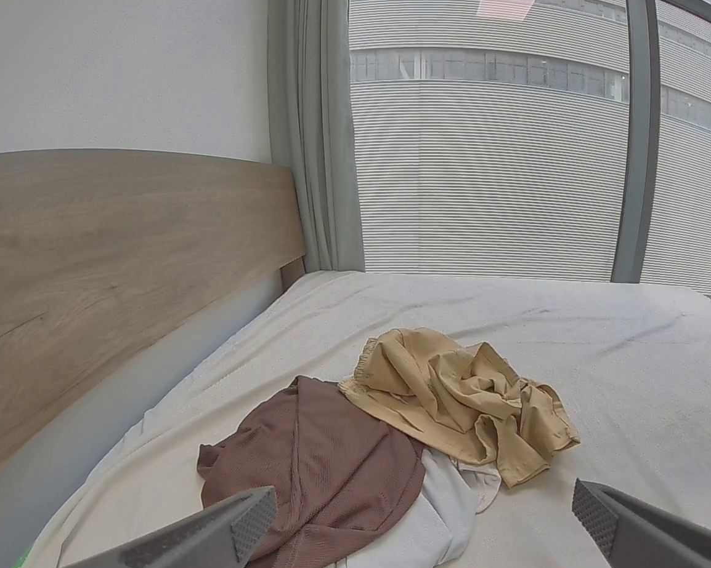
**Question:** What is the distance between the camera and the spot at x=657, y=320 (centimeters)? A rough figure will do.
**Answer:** 75 cm

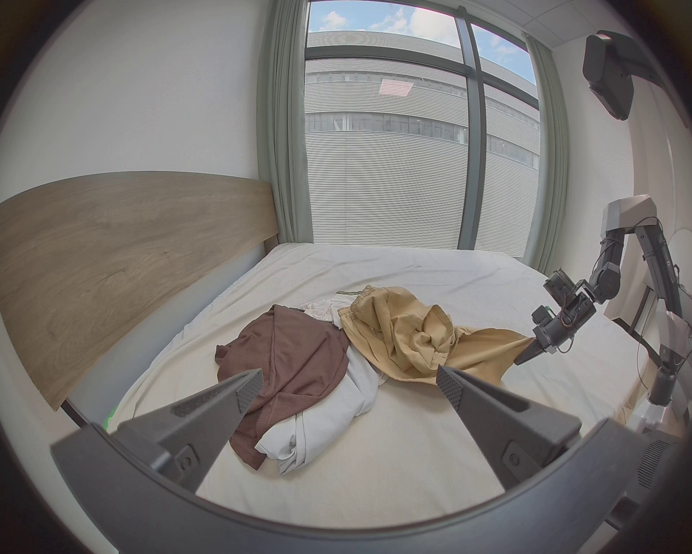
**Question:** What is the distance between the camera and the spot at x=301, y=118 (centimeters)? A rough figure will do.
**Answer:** 103 cm

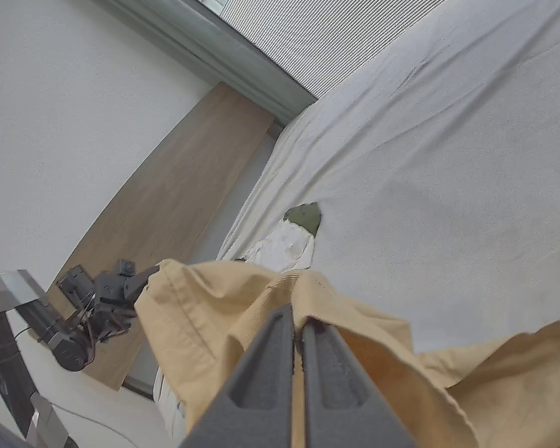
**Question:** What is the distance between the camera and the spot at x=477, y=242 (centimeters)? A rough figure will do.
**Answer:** 24 cm

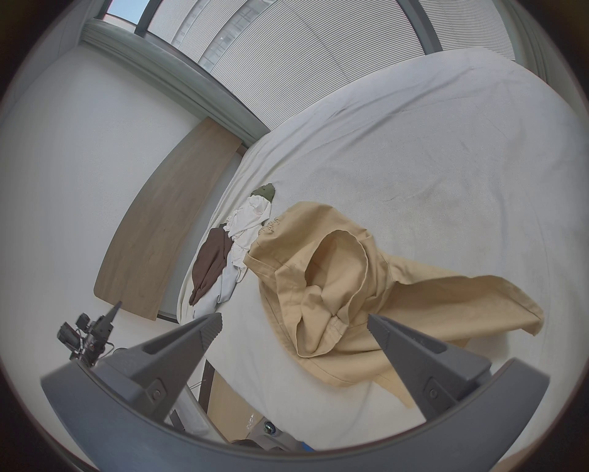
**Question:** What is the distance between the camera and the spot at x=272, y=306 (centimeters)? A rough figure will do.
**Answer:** 31 cm

